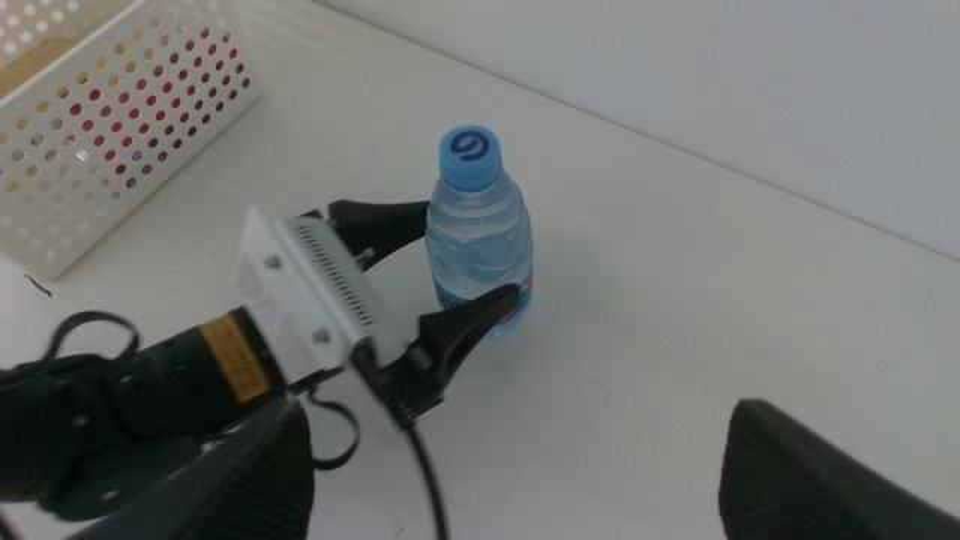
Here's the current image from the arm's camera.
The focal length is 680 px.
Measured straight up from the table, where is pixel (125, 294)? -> 0.0 in
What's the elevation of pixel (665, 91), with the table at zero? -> 2.0 in
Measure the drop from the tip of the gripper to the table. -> 11.5 in
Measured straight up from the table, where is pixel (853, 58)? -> 5.0 in
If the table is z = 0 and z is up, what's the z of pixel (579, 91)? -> 0.7 in
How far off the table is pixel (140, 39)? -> 4.5 in
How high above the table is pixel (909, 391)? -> 0.0 in
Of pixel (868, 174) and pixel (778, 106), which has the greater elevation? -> Pixel (778, 106)
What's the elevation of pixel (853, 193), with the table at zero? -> 0.9 in
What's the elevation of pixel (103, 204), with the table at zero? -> 1.1 in
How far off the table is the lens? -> 16.1 in
